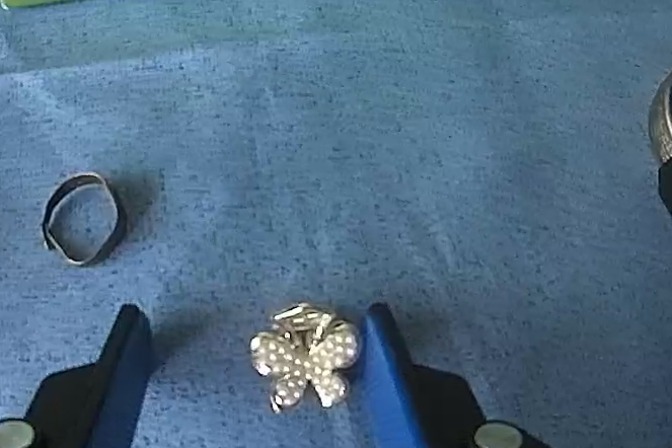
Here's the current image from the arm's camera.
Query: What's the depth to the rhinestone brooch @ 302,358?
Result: 12.1 centimetres
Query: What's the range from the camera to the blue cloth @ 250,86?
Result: 16.0 centimetres
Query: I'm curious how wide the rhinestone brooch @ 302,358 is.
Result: 2.1 centimetres
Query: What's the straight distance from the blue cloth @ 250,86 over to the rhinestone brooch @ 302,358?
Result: 7.1 centimetres
